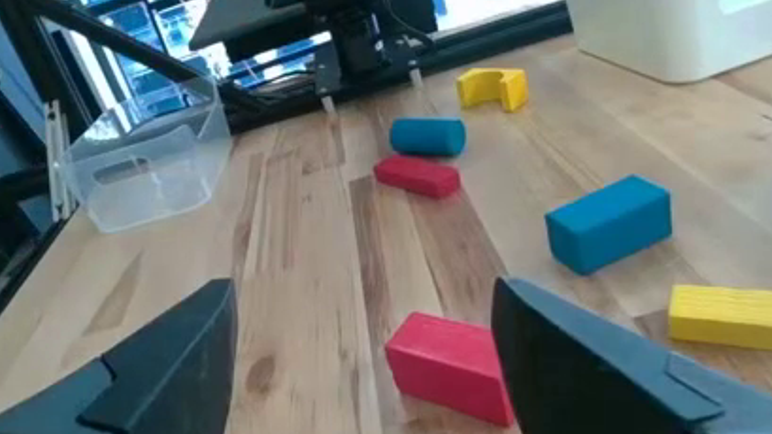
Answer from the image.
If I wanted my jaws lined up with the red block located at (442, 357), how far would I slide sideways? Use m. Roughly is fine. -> Right 0.05 m.
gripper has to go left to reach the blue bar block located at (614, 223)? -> No.
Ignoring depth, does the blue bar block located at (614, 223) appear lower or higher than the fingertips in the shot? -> Higher.
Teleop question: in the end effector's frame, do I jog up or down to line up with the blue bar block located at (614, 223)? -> Down.
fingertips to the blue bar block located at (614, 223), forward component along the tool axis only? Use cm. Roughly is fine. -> 21 cm.
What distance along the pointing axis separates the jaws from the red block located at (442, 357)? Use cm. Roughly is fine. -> 14 cm.
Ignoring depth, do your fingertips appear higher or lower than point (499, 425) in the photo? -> Higher.
